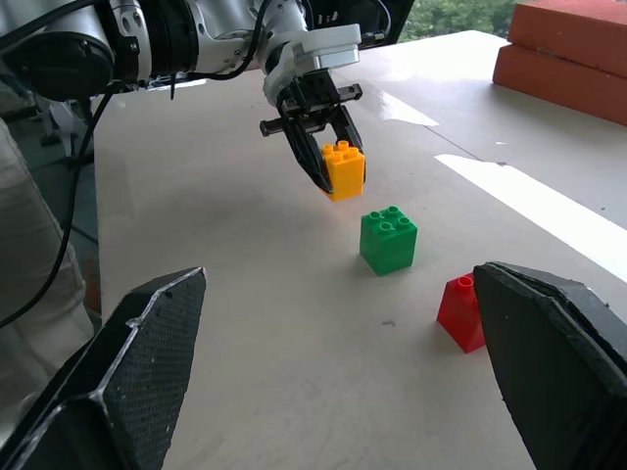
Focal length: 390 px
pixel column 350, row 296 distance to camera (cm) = 26.7
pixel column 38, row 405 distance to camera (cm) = 5.6
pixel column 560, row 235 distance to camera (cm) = 30.9
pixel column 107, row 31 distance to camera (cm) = 27.4
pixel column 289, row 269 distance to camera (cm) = 29.1
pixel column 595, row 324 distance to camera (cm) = 6.5
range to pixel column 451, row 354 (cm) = 22.7
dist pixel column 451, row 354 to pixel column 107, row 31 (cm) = 31.8
